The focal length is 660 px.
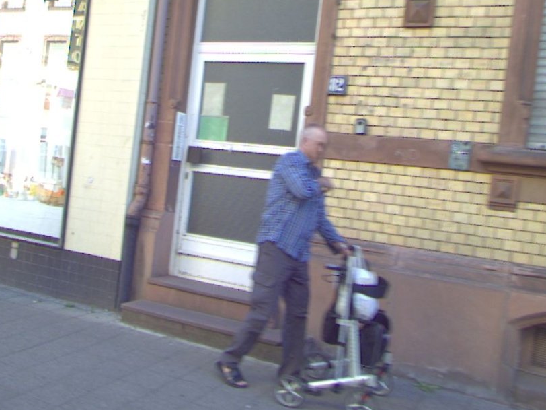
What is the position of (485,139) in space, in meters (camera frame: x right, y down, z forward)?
(1.54, -0.46, 5.08)

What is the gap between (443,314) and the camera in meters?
5.07

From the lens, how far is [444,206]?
205 inches

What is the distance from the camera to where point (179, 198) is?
6.35 metres

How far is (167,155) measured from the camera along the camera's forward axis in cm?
617

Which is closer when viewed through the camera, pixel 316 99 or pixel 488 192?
pixel 488 192

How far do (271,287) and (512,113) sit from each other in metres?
2.14

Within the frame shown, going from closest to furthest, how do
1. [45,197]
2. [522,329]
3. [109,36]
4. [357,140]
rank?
[522,329] → [357,140] → [109,36] → [45,197]

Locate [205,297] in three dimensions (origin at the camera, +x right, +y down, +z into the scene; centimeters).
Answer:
(-60, 77, 577)

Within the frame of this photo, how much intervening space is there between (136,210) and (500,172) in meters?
3.11

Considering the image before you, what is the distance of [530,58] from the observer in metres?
5.00

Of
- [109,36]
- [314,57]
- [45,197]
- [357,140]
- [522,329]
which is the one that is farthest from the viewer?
[45,197]

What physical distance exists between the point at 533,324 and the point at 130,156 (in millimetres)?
3614

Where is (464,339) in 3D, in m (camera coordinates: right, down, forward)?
(1.37, 0.94, 5.00)

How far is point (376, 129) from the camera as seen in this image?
540 cm

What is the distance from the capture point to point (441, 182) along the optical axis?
522 centimetres

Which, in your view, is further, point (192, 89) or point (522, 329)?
point (192, 89)

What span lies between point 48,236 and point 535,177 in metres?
4.50

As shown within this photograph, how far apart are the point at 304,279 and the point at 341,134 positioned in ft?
4.63

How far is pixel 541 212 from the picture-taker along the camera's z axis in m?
4.94

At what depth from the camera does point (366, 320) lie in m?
4.33

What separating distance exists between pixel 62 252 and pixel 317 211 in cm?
300
